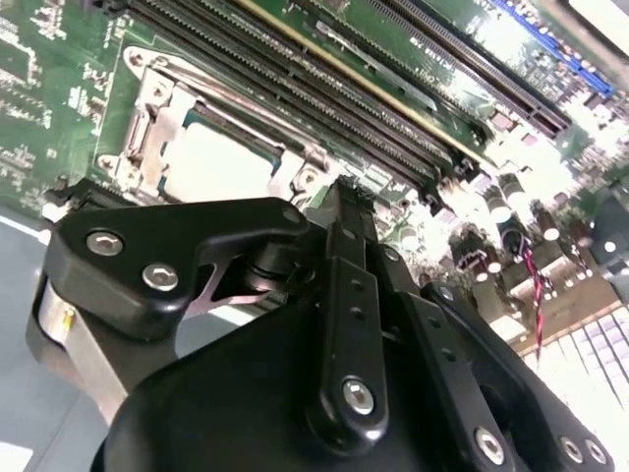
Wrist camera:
Q1. How much more distant than the surface at (x=195, y=269) is the surface at (x=85, y=41)? Use inches. Roughly is fine.
A1. Approximately 3 inches.

Q2. Check whether the surface at (x=169, y=303) lies at a greater depth than the surface at (x=452, y=117). (Y/N)
A2. N.

Q3. What's the z-distance of the surface at (x=183, y=90) from the camera? Use inches. Roughly is fine.
A3. 6 inches.

Q4. How far is the surface at (x=556, y=431) from me, looking through this camera? Use inches. Roughly is fine.
A4. Roughly 3 inches from the viewpoint.

